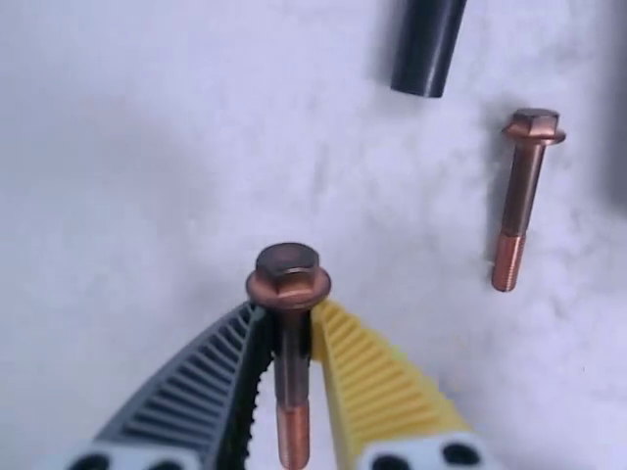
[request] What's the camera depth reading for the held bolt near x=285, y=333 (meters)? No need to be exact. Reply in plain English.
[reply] I'd say 0.12 m.
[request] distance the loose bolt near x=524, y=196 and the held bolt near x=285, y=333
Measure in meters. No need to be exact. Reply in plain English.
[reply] roughly 0.11 m
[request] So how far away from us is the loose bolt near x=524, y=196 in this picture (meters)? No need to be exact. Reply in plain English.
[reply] It's 0.17 m away.
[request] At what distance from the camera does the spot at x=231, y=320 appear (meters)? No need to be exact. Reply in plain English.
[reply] Close to 0.12 m.
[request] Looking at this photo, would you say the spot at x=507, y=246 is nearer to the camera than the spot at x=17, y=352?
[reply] yes
